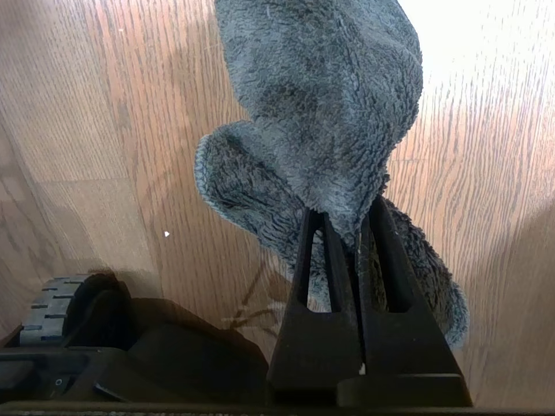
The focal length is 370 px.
* **the floor seen at (87, 115) depth (from camera) (cm):** 46.5
* **more distant of the spot at pixel (243, 372) / the spot at pixel (463, 22):** spot at pixel (243, 372)
* **sensor-to-spot at pixel (125, 123) distance (cm):** 46.5
